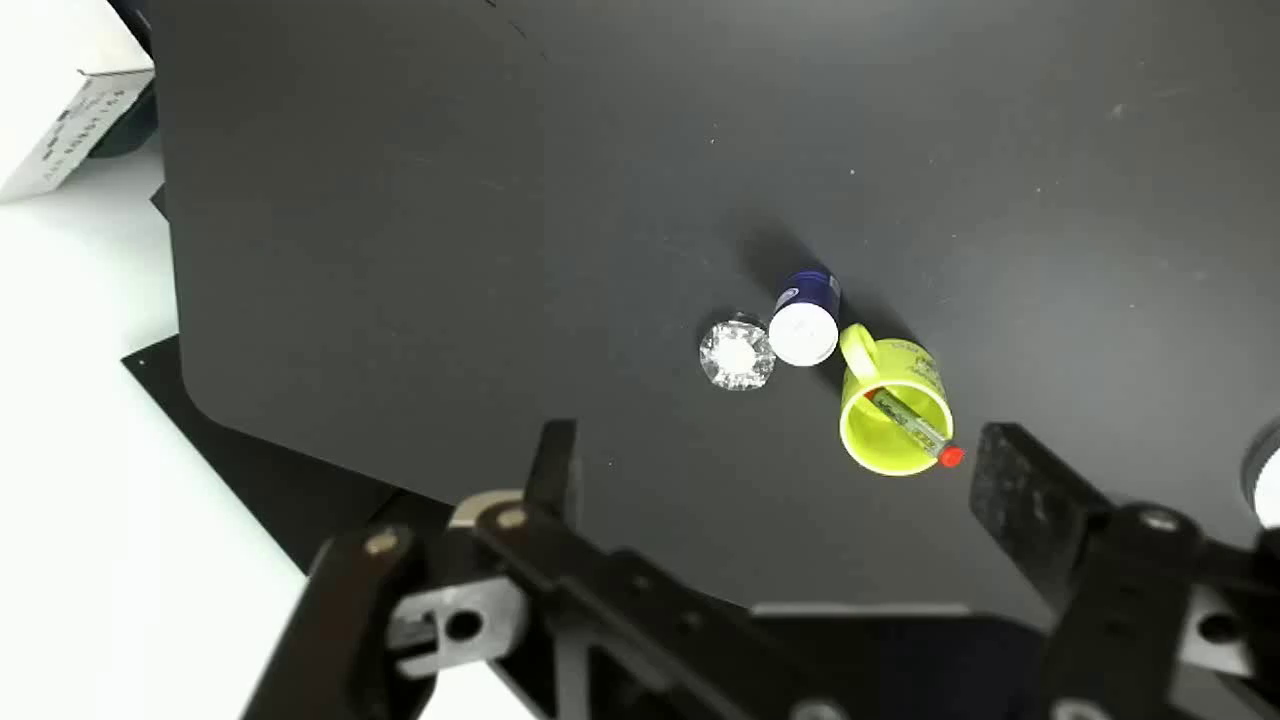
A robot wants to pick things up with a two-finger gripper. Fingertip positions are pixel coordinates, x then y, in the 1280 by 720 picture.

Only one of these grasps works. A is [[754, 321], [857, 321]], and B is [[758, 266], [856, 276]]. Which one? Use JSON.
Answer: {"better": "A", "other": "slips"}

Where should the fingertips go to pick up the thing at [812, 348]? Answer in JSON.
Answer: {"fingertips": [[761, 315], [850, 327]]}

